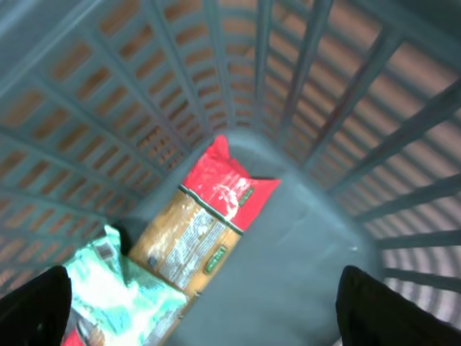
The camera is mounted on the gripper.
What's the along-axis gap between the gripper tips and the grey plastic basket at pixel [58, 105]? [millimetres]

114

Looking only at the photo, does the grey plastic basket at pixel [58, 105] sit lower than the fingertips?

no

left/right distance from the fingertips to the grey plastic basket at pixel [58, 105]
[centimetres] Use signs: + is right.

-8.4

